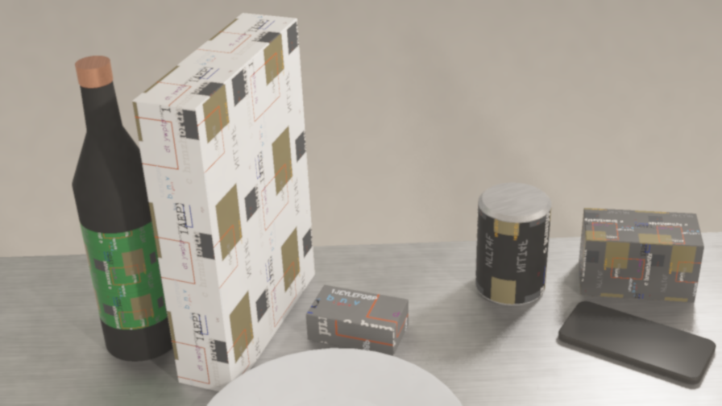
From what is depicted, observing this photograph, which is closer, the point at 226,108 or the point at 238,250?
the point at 226,108

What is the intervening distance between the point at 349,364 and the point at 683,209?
1589 millimetres

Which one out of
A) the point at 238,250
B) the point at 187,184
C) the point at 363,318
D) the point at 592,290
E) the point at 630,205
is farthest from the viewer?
the point at 630,205

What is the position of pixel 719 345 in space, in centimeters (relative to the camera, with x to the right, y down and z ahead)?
(35.0, 13.9, 97.5)

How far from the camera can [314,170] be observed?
8.370 ft

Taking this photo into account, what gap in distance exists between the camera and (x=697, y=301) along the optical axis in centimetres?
103.5

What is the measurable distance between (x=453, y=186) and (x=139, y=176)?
161.8 centimetres

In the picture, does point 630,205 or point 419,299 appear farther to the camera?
point 630,205

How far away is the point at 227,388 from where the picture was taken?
3.010 feet

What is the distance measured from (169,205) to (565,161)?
1.840 m

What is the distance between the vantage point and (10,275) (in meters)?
1.116

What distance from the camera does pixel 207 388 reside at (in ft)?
3.095

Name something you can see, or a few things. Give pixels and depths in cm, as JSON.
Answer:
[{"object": "can", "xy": [512, 243], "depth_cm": 99.5}, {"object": "bottle", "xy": [118, 224], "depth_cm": 90.0}, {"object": "box", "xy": [640, 254], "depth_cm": 101.4}]

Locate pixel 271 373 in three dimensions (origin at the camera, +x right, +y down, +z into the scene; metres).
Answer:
(-0.084, 0.160, 0.938)

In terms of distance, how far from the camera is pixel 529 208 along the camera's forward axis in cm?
99.4

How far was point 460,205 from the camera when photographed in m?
2.384

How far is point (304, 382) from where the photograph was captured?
933 millimetres

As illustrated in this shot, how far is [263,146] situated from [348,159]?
1.678 meters
